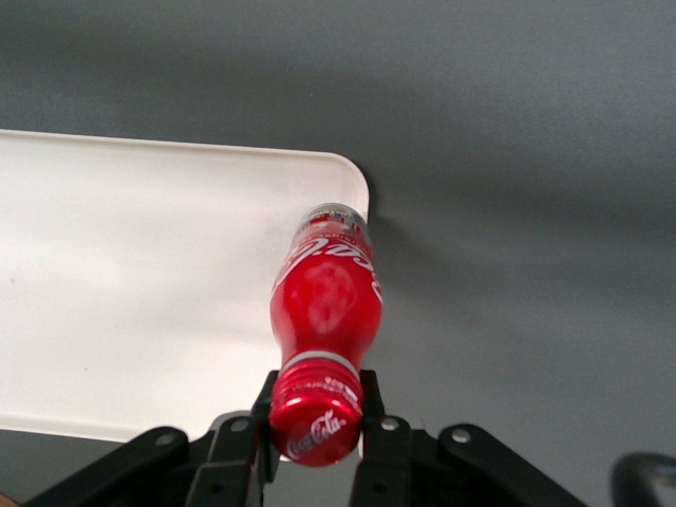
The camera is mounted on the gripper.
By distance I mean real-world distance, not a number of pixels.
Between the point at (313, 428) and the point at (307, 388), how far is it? 0.4 in.
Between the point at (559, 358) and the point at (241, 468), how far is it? 13.0 in.
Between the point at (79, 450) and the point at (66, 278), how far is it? 6.5 in.
